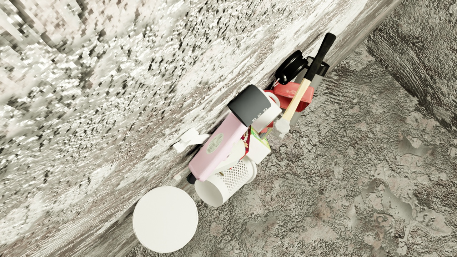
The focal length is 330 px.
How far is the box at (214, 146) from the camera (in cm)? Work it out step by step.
Endpoints: (240, 121), (194, 176)
Actual size ≈ 19.7 cm
Size in pixels = √((240 − 194)² + (176 − 121)²) = 72 px
Depth = focal length × actual size ÷ size in pixels = 330 × 19.7 ÷ 72 = 90.3 cm
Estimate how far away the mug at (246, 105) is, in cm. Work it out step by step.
Endpoints: (236, 117), (263, 92)
Actual size ≈ 8.9 cm
Size in pixels = √((263 − 236)² + (117 − 92)²) = 37 px
Depth = focal length × actual size ÷ size in pixels = 330 × 8.9 ÷ 37 = 79.4 cm
